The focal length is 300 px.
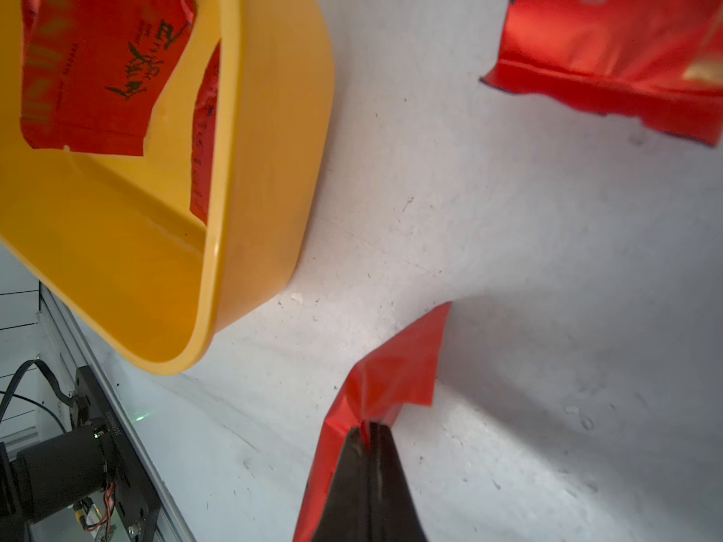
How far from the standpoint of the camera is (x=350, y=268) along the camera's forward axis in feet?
0.448

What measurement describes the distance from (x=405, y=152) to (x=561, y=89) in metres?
0.053

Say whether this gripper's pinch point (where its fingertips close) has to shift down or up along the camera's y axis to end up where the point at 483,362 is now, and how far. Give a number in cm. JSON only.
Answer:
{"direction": "up", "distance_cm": 2.0}

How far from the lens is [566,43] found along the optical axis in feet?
0.243

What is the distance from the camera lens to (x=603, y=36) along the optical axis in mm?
70

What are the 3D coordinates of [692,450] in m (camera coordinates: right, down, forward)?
(0.089, 0.045, 0.078)

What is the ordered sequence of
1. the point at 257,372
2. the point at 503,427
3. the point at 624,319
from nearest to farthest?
the point at 624,319 → the point at 503,427 → the point at 257,372

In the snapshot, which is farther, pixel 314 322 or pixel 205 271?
pixel 314 322

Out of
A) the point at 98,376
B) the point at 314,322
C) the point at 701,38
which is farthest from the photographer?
the point at 98,376

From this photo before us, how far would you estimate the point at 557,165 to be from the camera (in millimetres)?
91

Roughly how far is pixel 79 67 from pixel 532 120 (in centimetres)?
20.8

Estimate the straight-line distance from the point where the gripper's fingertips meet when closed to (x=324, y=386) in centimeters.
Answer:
6.1

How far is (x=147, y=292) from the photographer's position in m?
0.163

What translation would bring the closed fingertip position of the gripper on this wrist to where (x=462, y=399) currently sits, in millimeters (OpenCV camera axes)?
(35, -6, 18)

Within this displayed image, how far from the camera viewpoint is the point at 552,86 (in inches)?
3.14

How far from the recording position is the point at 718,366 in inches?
2.95

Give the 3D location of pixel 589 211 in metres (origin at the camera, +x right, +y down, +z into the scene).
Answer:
(0.067, -0.016, 0.087)

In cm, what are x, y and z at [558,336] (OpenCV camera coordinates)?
(6.2, 1.9, 9.4)

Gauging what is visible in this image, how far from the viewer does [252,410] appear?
188mm

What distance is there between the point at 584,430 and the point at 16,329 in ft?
2.372

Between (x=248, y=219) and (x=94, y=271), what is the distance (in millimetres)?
129

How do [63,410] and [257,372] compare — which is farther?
[63,410]

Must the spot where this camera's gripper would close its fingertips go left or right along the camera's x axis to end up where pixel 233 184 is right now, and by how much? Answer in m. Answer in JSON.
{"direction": "left", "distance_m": 0.039}

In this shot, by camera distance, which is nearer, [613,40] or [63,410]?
[613,40]

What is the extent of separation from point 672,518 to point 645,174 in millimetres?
89

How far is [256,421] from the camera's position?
0.186m

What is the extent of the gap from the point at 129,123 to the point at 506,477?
0.258m
